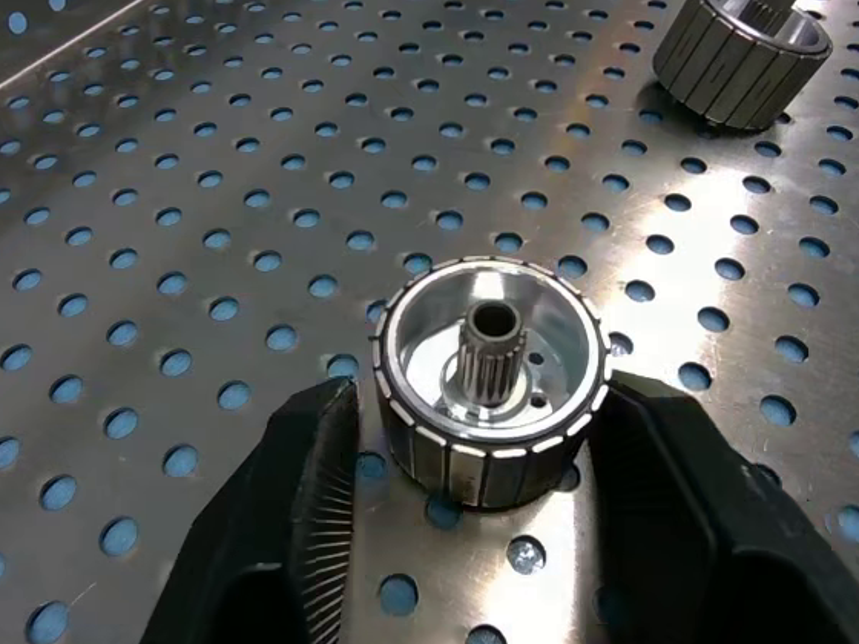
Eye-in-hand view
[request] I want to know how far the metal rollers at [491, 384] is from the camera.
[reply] about 8.8 centimetres
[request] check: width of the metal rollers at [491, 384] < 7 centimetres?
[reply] yes
